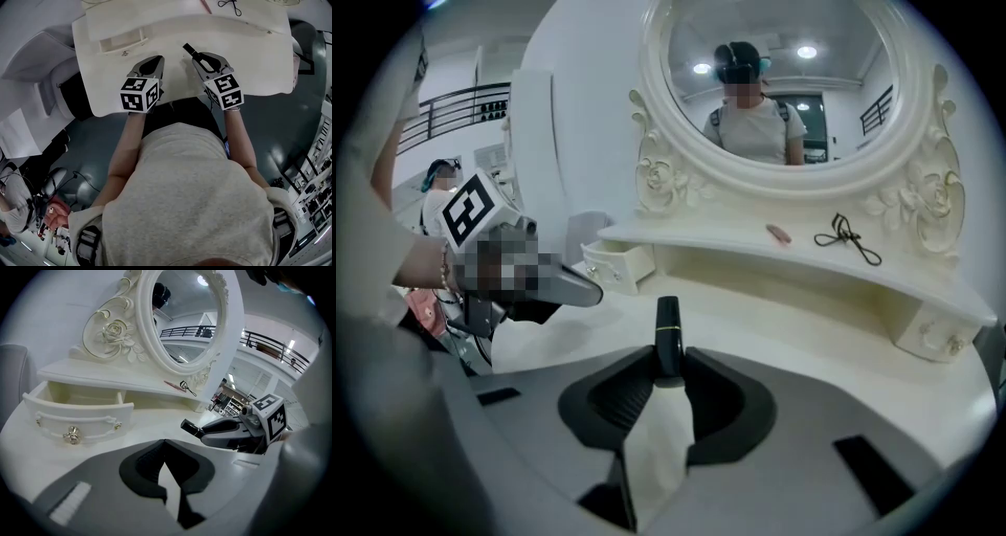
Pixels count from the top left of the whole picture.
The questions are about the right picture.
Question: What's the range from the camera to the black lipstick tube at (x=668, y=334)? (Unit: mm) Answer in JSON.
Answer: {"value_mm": 113}

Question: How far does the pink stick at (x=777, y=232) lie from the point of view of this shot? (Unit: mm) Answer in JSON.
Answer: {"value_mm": 177}

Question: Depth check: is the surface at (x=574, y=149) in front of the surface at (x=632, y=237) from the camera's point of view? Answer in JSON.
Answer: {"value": false}

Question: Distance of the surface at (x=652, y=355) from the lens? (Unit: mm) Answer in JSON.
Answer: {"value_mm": 100}

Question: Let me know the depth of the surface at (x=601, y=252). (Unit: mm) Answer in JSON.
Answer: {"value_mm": 249}

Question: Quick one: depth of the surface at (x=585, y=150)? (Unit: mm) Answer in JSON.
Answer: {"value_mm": 520}

